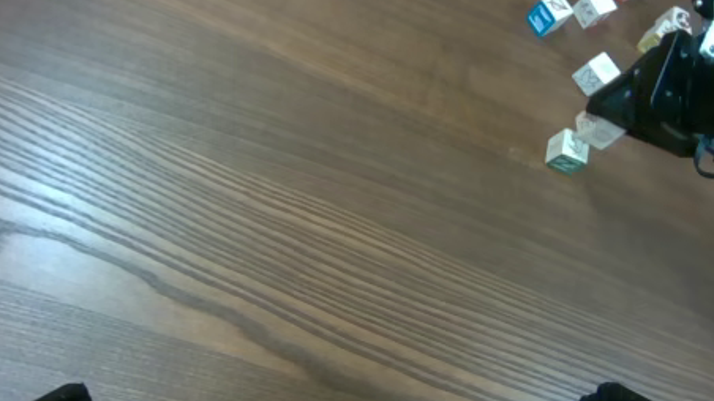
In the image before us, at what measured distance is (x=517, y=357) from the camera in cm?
46.6

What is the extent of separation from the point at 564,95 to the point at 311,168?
0.304 metres

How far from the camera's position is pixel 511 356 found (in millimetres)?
465

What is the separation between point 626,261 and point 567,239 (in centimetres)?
7.1

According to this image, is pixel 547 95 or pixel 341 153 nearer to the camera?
pixel 341 153

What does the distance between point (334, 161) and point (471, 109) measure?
162 millimetres

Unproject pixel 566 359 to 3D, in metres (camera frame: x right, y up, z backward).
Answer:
(0.197, -0.150, -0.478)

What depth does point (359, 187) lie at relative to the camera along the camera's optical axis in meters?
0.477

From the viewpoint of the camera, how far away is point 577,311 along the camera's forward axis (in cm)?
49.8

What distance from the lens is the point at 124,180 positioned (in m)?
0.421

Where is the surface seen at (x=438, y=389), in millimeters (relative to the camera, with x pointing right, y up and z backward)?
(70, -164, -437)

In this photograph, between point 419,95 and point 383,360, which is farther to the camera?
point 419,95

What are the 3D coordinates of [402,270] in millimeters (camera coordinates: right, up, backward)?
(40, -64, -462)

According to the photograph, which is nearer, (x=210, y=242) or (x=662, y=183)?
(x=210, y=242)

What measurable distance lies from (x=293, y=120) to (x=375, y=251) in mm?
143

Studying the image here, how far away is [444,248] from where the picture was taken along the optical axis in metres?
0.480

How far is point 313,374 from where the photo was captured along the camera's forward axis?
413 mm

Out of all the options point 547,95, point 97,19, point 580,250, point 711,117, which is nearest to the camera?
point 711,117

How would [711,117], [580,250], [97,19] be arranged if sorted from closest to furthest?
[711,117] → [97,19] → [580,250]

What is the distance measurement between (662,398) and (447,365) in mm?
230

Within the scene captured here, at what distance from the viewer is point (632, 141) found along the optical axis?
585 millimetres

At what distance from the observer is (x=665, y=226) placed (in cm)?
56.0

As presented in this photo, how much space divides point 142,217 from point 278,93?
6.57 inches
